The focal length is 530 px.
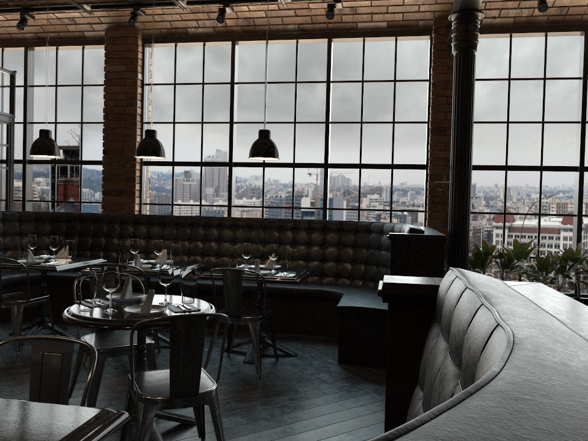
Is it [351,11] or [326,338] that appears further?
[351,11]

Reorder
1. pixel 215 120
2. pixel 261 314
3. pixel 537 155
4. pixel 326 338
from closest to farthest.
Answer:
pixel 261 314 < pixel 326 338 < pixel 537 155 < pixel 215 120

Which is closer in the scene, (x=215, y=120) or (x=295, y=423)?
(x=295, y=423)

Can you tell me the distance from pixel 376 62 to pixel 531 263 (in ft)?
9.97

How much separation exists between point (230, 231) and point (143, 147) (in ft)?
5.62

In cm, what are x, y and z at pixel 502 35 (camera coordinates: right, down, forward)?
(245, -217, 625)

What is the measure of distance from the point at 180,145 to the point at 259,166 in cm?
110

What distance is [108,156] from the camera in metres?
6.96

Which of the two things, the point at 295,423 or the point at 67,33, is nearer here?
the point at 295,423

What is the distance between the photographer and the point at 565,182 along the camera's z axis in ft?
20.2

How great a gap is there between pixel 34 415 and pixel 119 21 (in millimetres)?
6297

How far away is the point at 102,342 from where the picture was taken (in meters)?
3.41

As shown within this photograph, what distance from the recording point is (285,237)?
20.2 feet

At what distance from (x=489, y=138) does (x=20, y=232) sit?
226 inches

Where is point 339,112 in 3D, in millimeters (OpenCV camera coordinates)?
(561, -1339, 6624)

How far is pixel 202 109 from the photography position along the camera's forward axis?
6.93 m

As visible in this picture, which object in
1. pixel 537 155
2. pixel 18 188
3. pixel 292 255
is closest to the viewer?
pixel 292 255

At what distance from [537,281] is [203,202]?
407 cm

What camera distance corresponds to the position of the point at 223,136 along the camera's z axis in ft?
22.6

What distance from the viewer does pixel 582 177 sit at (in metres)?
6.06

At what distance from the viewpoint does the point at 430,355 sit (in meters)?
1.25

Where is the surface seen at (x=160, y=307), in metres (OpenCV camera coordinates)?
(-0.75, 0.49, 3.02)

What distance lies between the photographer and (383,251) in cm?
565
